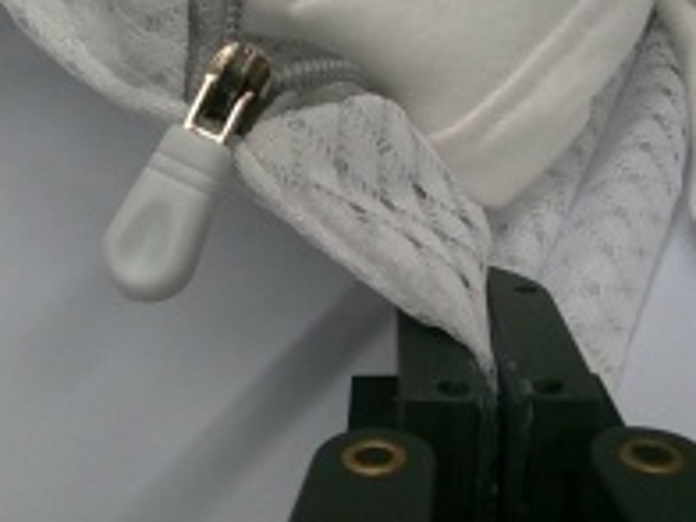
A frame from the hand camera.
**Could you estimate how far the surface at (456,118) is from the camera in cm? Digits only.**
11

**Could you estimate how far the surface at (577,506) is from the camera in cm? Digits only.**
7

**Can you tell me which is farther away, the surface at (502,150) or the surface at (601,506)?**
surface at (502,150)

